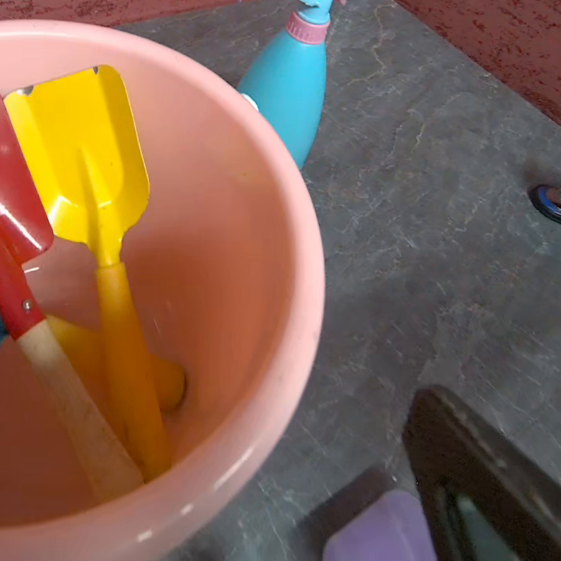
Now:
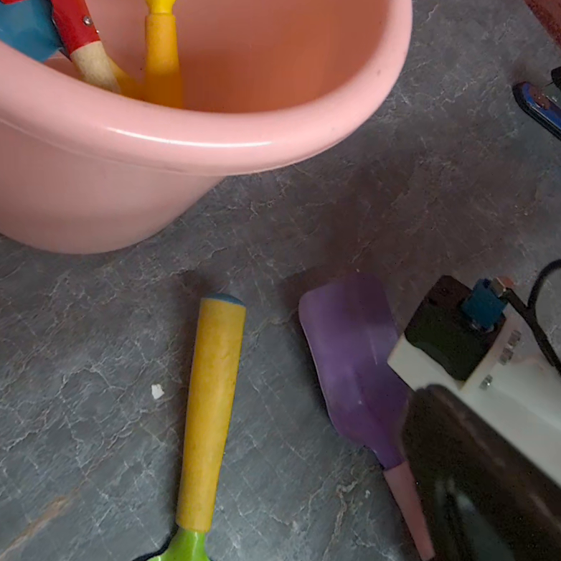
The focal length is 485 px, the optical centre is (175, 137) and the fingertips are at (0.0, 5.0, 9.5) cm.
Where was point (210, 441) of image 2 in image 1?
out of view
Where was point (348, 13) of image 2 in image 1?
[270, 236]
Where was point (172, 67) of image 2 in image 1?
[127, 315]
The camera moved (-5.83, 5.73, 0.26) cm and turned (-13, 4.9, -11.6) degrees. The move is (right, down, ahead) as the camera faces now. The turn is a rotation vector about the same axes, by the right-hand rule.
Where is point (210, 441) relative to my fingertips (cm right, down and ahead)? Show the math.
Same point in image 1: out of view, so can't triangulate
Estimated depth ~ 24.1 cm
Right of the camera ~ 1.7 cm
Down from the camera ~ 14.2 cm
From the fingertips = (right, down, depth) - fingertips = (1.7, 14.2, 24.1) - (0.0, 5.0, 9.5) = (1.7, 9.2, 14.6) cm
Between the fingers? no
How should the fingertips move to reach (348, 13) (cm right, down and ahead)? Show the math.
Same point in image 1: (270, 236)
Lens distortion: small, but non-square pixels can throw off triangulation
Estimated depth ~ 20.0 cm
Right of the camera ~ 7.1 cm
Down from the camera ~ -4.8 cm
From the fingertips = (right, down, depth) - fingertips = (7.1, -4.8, 20.0) - (0.0, 5.0, 9.5) = (7.1, -9.8, 10.5) cm
Between the fingers? no
